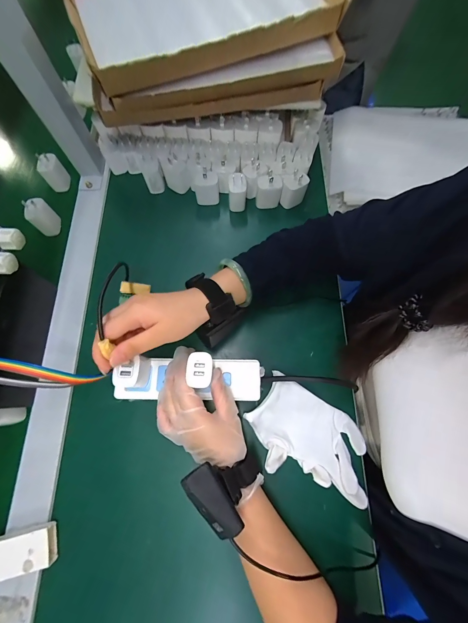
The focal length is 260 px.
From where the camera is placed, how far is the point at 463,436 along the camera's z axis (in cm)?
20.3

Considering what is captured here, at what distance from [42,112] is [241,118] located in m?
0.298

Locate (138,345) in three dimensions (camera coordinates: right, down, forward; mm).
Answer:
(-100, 36, 275)

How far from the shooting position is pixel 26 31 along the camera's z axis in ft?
0.998

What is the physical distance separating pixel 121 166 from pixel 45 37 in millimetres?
833

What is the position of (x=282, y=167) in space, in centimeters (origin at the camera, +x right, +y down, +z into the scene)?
(8.0, -23.6, 42.8)

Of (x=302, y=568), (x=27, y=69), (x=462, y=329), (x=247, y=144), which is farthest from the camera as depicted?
(x=247, y=144)

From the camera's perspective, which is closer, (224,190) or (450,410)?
(450,410)

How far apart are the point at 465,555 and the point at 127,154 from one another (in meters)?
0.628

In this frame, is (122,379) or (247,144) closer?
(122,379)

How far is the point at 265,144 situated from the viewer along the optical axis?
438mm

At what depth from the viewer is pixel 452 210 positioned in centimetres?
21.9

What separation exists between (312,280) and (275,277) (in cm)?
5.2

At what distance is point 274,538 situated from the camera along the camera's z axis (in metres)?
0.280

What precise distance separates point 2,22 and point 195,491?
543mm

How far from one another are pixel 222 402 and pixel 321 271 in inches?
8.63

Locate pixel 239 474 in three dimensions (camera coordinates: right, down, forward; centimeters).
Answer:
(0.6, 18.2, 29.2)

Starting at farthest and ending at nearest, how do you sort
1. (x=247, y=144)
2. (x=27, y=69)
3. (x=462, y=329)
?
1. (x=247, y=144)
2. (x=27, y=69)
3. (x=462, y=329)

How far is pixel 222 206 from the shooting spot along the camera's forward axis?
18.54 inches

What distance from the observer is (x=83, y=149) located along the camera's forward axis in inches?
16.91

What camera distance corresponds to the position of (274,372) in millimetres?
373

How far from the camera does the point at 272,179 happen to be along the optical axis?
1.359 ft

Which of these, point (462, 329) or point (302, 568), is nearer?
point (462, 329)
